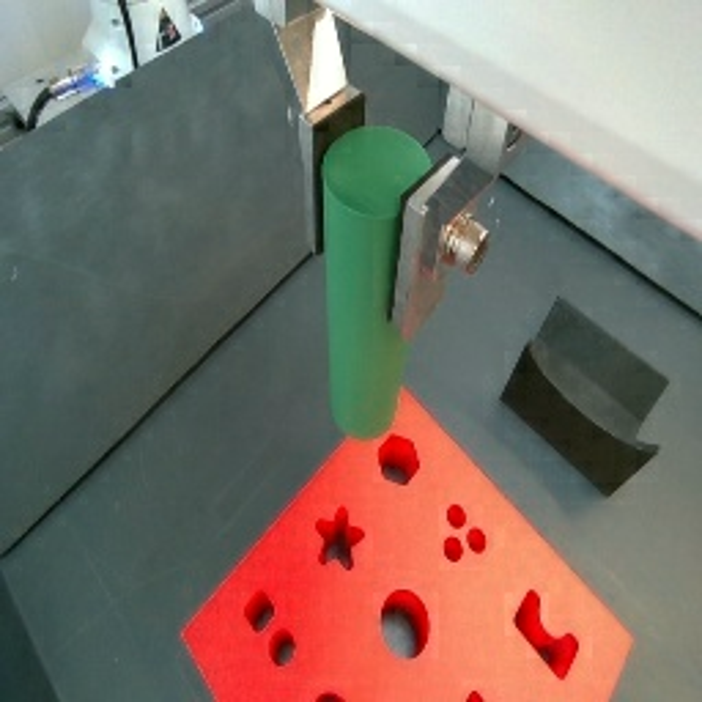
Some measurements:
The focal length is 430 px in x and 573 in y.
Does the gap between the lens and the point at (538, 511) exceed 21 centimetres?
Yes
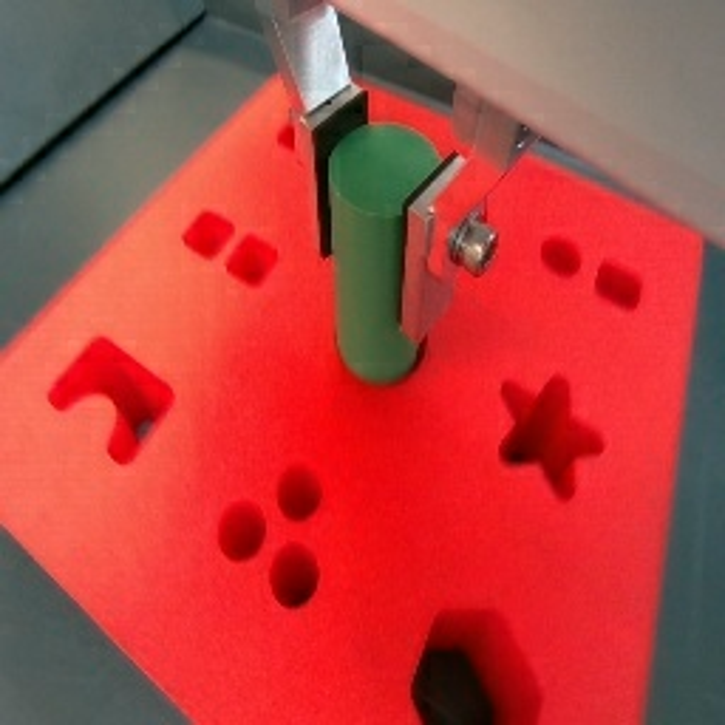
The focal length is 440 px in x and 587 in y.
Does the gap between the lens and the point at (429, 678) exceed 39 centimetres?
No
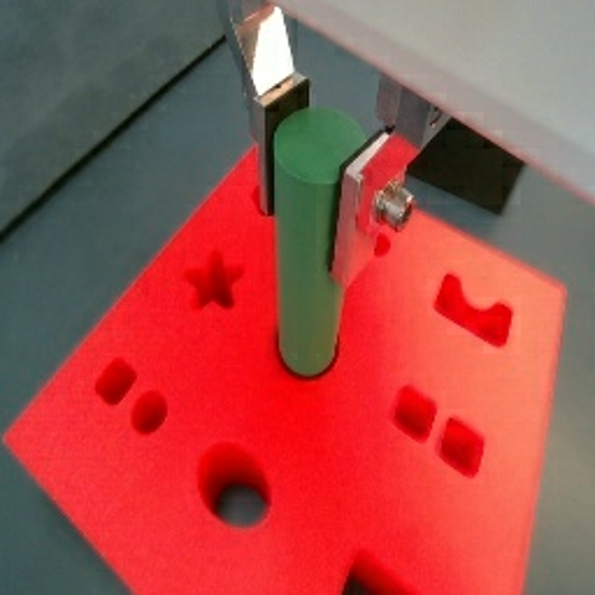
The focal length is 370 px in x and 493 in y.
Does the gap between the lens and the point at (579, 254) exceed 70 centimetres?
No
